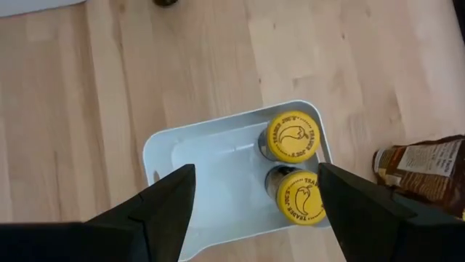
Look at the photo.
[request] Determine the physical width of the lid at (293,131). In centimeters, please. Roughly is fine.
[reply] 5 centimeters
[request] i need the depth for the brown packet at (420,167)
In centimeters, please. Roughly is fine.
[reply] 25 centimeters
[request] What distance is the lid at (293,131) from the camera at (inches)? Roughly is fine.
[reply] 9 inches
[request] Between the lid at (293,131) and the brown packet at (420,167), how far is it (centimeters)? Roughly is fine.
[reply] 16 centimeters
